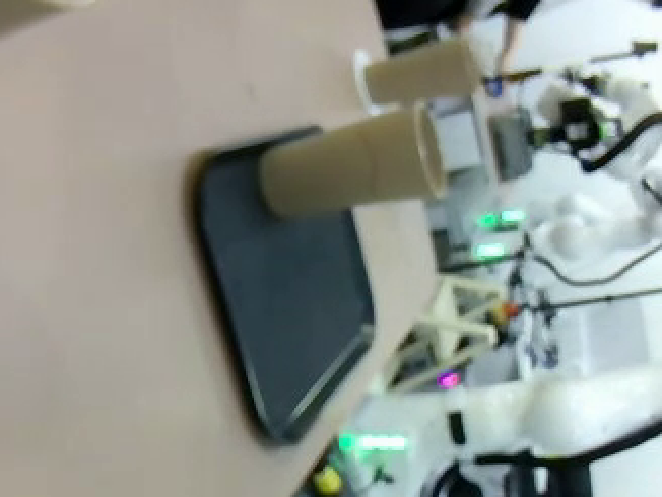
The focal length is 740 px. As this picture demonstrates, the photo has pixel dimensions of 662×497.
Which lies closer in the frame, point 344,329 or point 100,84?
point 100,84

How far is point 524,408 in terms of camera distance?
3.652 feet

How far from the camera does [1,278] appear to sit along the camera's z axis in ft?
1.224

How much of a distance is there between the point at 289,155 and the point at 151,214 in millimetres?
188

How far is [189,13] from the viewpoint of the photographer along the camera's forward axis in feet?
2.035

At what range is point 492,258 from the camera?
2638 mm

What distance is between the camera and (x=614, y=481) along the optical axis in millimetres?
3821

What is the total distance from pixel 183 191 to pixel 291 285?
184mm

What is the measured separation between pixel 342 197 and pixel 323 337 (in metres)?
0.174

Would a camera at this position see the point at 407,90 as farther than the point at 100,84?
Yes

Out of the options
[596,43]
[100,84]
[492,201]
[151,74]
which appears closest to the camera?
[100,84]

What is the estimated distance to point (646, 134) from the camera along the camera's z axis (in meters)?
1.117

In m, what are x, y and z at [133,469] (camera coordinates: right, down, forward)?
(-0.126, 0.139, 0.444)

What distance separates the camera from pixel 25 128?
16.12 inches

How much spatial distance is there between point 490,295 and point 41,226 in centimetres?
218.5

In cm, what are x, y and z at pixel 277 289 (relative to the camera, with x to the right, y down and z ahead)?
(-4.9, 3.7, 68.0)

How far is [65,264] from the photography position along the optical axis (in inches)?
16.68

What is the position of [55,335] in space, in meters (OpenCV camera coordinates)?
(-0.159, 0.048, 0.405)

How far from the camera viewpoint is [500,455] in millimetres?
1125

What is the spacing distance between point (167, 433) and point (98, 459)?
0.075 meters

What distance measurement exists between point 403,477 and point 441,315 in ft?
3.479

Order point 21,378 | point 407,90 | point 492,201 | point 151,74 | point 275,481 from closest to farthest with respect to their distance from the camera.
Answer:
point 21,378 → point 151,74 → point 275,481 → point 407,90 → point 492,201
